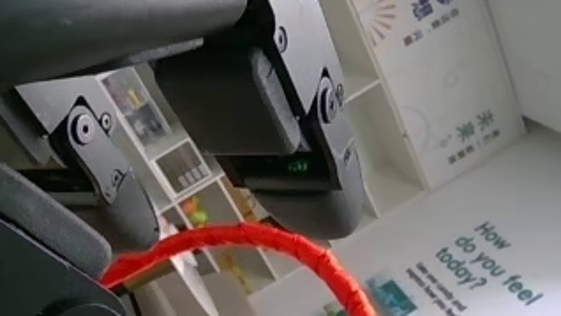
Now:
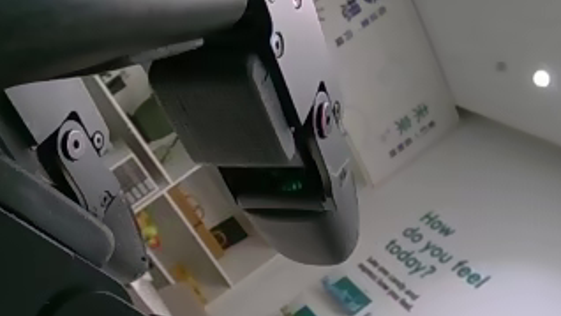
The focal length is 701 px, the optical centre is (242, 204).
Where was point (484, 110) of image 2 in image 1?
[552, 122]
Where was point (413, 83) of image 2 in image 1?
[480, 89]
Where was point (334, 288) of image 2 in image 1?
[380, 291]
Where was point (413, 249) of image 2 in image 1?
[465, 259]
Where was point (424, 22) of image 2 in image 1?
[497, 27]
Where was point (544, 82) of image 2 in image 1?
out of view
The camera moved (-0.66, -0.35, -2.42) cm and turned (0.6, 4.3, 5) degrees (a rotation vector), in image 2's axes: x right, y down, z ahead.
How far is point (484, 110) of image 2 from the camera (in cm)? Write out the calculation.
In image 1: (552, 122)
Lens distortion: small
Corrected for the turn = (552, 122) rotated by (-0.6, -4.3, -5) degrees = (483, 108)
Disparity in y = 108 − 110 = -2 px, too small to triangulate
Depth by eye ≈ 413.4 cm
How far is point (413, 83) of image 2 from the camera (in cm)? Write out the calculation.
In image 1: (480, 89)
Lens distortion: small
Corrected for the turn = (480, 89) rotated by (-0.6, -4.3, -5) degrees = (412, 81)
Disparity in y = 81 − 83 = -2 px, too small to triangulate
Depth by eye ≈ 418.1 cm
